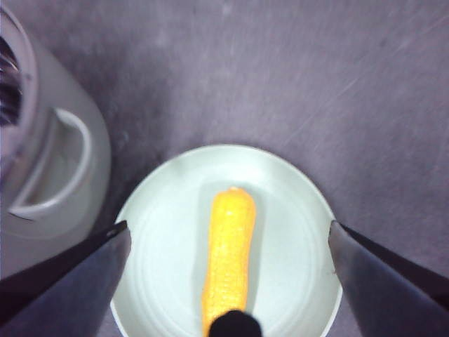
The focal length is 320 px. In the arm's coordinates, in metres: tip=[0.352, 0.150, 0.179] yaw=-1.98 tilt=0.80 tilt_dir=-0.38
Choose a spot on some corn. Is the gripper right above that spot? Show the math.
Corn: pixel (233, 217)
Spot straight below the gripper: (233, 268)
Offset right in the image ≈ -0.001 m
Offset up in the image ≈ 0.039 m
Image right, in the arm's axes = (cos(yaw), sin(yaw)) = (cos(-1.98), sin(-1.98)) = (-0.398, -0.917)
Image up, in the arm's axes = (-sin(yaw), cos(yaw)) = (0.917, -0.398)
Move = offset right × image right + offset up × image up = -0.001 × (-0.398, -0.917) + 0.039 × (0.917, -0.398) = (0.036, -0.015) m
Goal = tip + move = (0.352, 0.150) + (0.036, -0.015) = (0.388, 0.135) m
Length of the move = √(0.036² + (-0.015)²) = 0.039 m
Lined up (within 0.02 m)? 0.039 ≥ 0.02, so no
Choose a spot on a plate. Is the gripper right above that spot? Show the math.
Plate: pixel (295, 289)
Spot straight below the gripper: (233, 268)
Offset right in the image ≈ 0.053 m
Offset up in the image ≈ -0.013 m
Image right, in the arm's axes = (cos(yaw), sin(yaw)) = (cos(-1.98), sin(-1.98)) = (-0.398, -0.917)
Image up, in the arm's axes = (-sin(yaw), cos(yaw)) = (0.917, -0.398)
Move = offset right × image right + offset up × image up = 0.053 × (-0.398, -0.917) + (-0.013) × (0.917, -0.398) = (-0.033, -0.043) m
Goal = tip + move = (0.352, 0.150) + (-0.033, -0.043) = (0.319, 0.107) m
Length of the move = √((-0.033)² + (-0.043)²) = 0.054 m
Lined up (within 0.02 m)? 0.054 ≥ 0.02, so no
